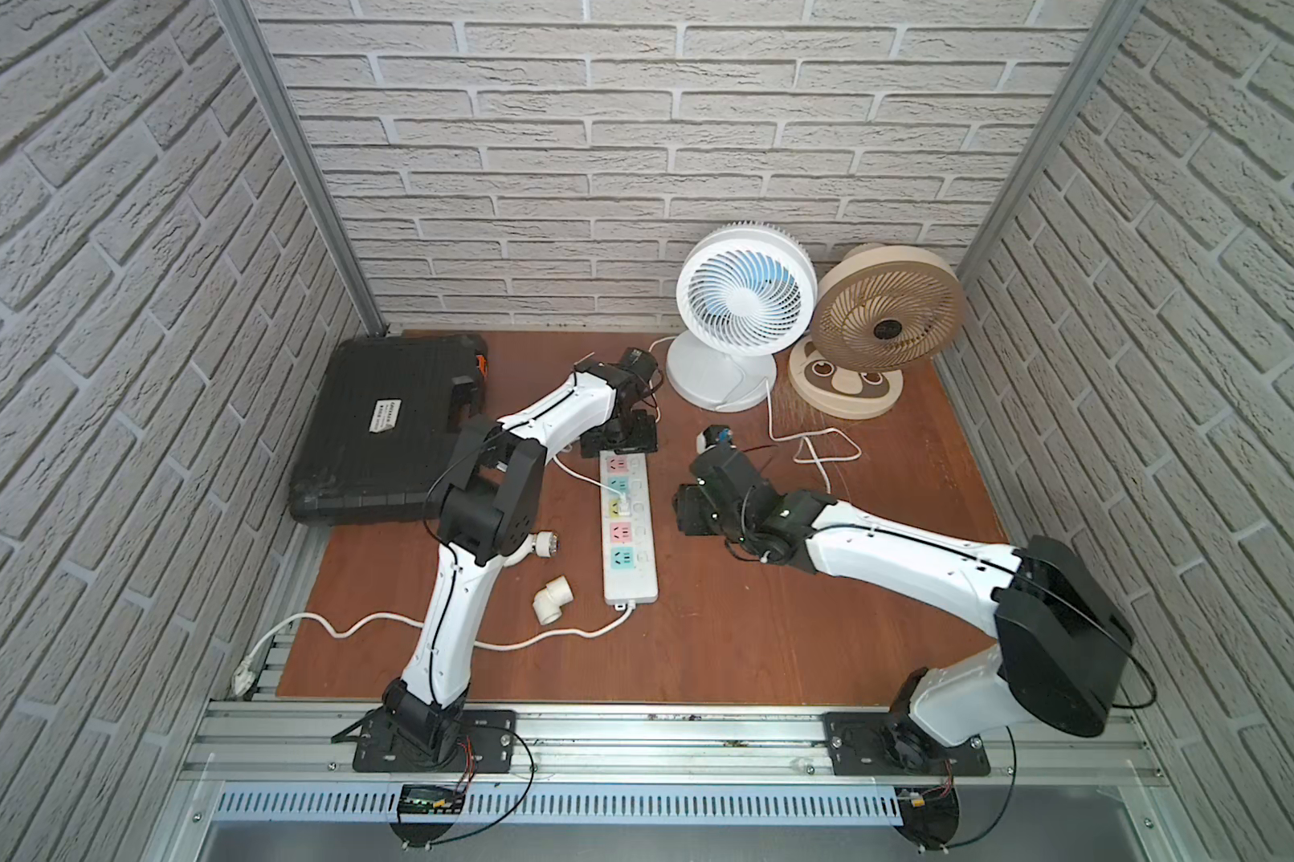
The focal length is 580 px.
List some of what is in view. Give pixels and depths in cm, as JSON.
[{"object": "white pipe elbow fitting", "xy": [549, 603], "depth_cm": 84.4}, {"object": "beige bear desk fan", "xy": [880, 314], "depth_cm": 92.2}, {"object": "black plastic tool case", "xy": [392, 421], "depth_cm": 98.3}, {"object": "white desk fan", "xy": [744, 290], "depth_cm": 90.8}]
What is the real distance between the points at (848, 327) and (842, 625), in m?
0.461
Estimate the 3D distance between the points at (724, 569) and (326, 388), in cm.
76.3
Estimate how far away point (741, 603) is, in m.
0.877
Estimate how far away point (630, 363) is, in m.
0.860
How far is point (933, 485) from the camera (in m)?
1.008
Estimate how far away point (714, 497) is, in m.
0.674
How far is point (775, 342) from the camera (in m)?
0.957
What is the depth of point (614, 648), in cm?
83.6
